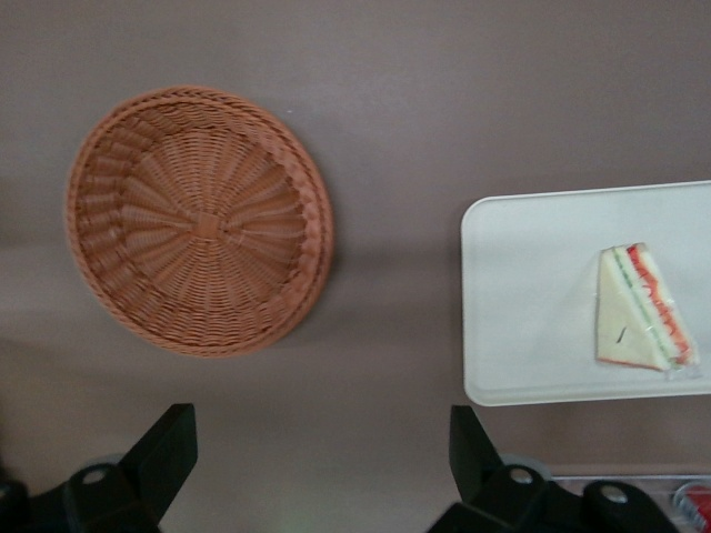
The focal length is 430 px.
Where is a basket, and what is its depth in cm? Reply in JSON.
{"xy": [198, 220], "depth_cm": 50.1}
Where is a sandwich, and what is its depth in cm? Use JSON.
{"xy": [642, 307], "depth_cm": 46.5}
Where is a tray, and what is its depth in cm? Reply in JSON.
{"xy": [533, 311], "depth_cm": 52.7}
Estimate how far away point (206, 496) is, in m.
0.611
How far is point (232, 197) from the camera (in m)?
0.493
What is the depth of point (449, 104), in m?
0.474
